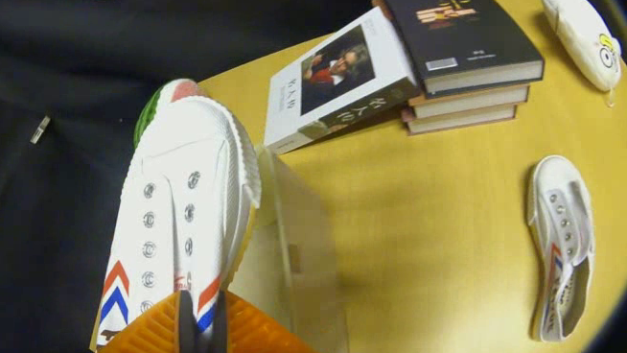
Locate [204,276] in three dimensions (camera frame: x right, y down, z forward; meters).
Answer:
(-0.043, 0.049, 0.120)

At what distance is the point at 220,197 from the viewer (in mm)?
132

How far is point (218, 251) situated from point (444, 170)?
367 mm

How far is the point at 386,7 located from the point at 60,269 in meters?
1.18

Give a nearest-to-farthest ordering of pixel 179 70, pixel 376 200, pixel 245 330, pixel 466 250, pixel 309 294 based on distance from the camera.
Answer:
pixel 245 330 → pixel 309 294 → pixel 466 250 → pixel 376 200 → pixel 179 70

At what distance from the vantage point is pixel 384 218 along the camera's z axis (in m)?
0.42

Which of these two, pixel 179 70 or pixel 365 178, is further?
pixel 179 70

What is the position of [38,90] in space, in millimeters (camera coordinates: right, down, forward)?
(-841, -325, 678)

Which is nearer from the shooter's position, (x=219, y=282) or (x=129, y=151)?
(x=219, y=282)

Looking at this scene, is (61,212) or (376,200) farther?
(61,212)

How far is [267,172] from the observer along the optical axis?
1.012 ft

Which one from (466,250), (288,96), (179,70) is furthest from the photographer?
(179,70)

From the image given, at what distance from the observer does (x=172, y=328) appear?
96 mm

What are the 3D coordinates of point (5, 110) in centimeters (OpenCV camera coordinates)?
(-95.9, -25.2, 62.5)

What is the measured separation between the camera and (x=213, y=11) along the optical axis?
25.04 inches

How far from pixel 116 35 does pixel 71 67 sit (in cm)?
20.4

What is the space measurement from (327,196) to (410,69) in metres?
0.24

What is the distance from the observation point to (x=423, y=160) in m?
0.43

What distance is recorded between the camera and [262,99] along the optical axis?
0.65 m

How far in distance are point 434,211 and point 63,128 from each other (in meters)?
1.11

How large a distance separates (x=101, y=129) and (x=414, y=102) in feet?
3.28

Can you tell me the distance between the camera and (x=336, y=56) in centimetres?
46.7

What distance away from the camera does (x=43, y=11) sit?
477 mm
